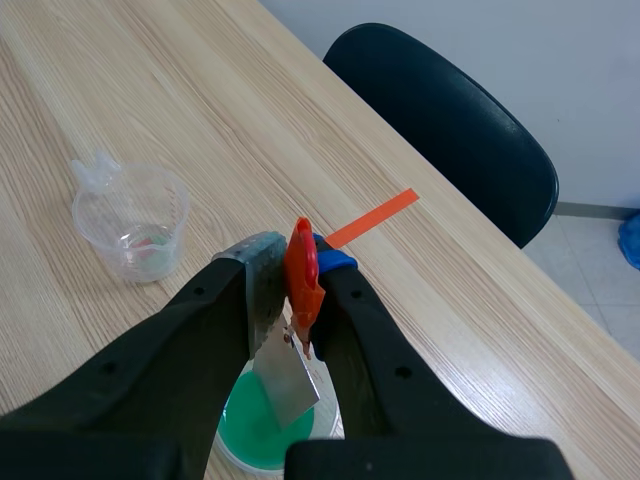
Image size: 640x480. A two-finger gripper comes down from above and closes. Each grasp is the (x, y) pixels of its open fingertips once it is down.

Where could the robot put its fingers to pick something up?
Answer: [[69, 224], [116, 216]]

